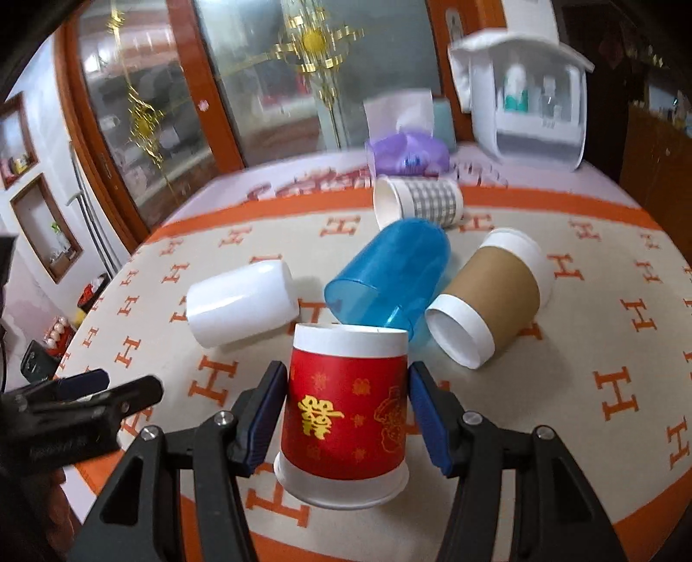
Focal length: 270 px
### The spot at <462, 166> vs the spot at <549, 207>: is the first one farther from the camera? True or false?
True

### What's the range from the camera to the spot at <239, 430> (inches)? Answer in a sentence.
The photo places the spot at <239, 430> at a depth of 2.8 inches.

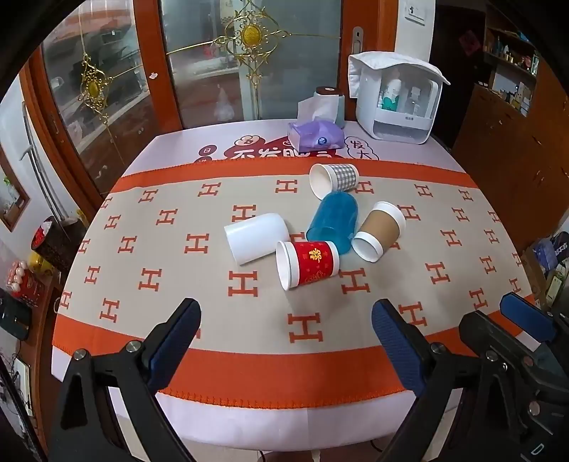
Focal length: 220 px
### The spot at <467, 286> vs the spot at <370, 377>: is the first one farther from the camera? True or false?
True

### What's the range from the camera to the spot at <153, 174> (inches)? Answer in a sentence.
The photo places the spot at <153, 174> at a depth of 20.8 inches.

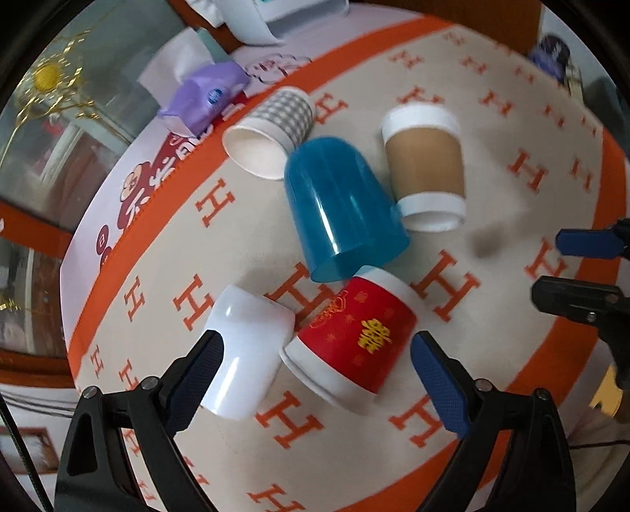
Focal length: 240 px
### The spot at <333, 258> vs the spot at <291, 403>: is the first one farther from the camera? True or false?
False

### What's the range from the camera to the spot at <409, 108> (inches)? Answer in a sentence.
The photo places the spot at <409, 108> at a depth of 5.5 inches.

